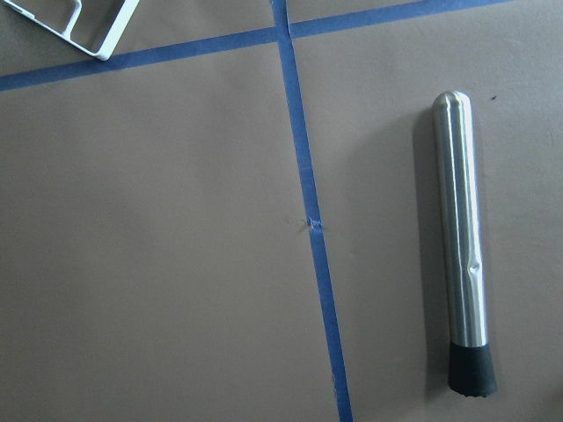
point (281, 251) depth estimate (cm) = 29
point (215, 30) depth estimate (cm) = 28
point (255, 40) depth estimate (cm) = 28
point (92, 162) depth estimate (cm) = 29
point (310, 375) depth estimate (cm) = 31
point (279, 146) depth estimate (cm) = 29
